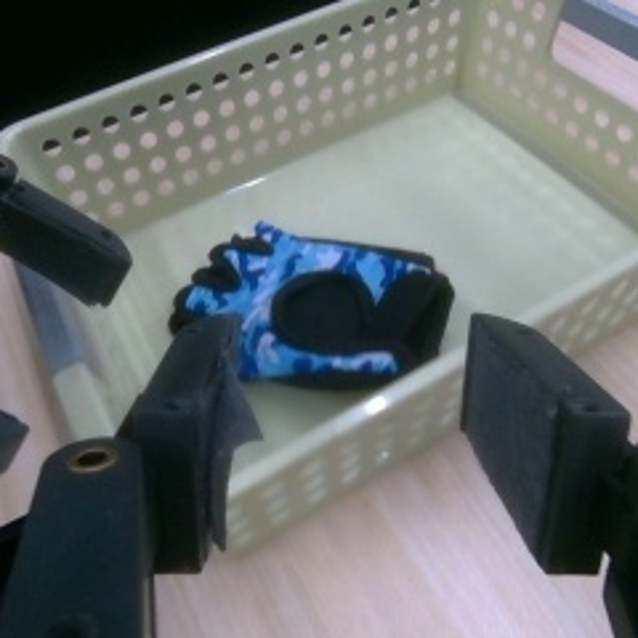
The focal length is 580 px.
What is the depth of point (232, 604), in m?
0.21
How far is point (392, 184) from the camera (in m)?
0.34
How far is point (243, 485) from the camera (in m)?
0.16
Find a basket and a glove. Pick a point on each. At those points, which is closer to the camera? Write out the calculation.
Basket: pixel (392, 123), depth ≈ 36.9 cm
Glove: pixel (341, 304), depth ≈ 26.8 cm
Comparison: 26.8 < 36.9
Answer: glove
